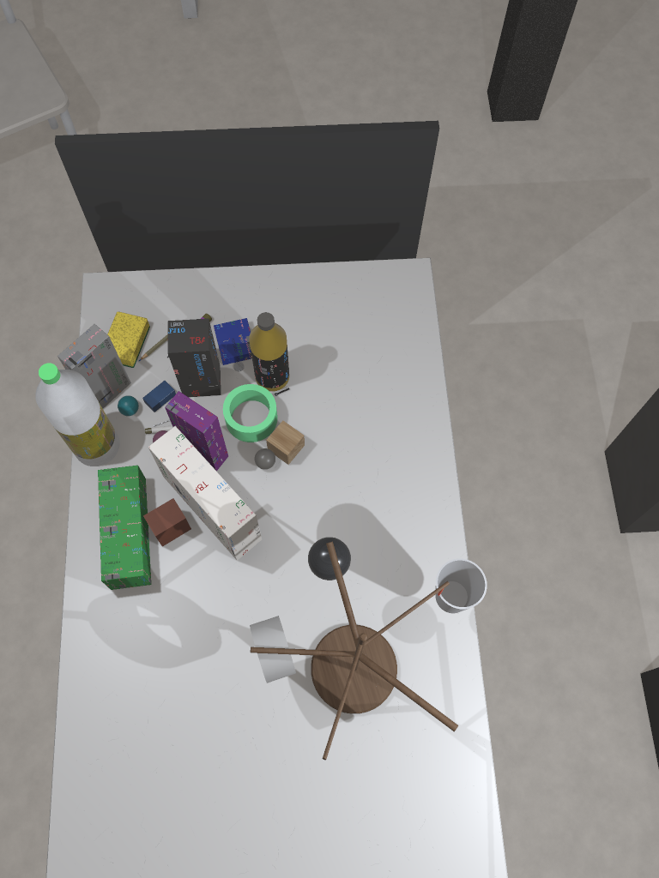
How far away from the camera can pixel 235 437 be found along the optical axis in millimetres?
1617

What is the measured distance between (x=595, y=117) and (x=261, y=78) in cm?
125.5

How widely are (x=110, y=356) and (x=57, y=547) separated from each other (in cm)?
111.8

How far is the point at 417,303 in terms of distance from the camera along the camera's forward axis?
173.6 cm

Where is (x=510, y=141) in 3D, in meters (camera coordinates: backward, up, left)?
(-3.059, 1.087, -0.661)

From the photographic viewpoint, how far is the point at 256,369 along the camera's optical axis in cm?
159.3

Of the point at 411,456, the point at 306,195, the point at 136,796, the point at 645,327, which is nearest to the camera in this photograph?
the point at 136,796

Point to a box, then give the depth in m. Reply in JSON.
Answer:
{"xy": [194, 357], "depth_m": 1.499}

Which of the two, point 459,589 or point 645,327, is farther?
point 645,327

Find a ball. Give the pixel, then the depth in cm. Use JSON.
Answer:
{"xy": [264, 459], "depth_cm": 156.1}

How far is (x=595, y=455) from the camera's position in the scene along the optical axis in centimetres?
259.3

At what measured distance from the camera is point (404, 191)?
1.827 meters

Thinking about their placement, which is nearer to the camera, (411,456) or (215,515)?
(215,515)

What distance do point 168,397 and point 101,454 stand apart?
0.174 metres

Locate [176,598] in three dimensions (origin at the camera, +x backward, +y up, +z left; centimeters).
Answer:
(-149.9, -28.6, 27.3)

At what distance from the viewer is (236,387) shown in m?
1.606

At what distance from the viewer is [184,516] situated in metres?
1.484

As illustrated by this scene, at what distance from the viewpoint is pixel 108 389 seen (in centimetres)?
160.7

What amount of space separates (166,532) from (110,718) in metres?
0.324
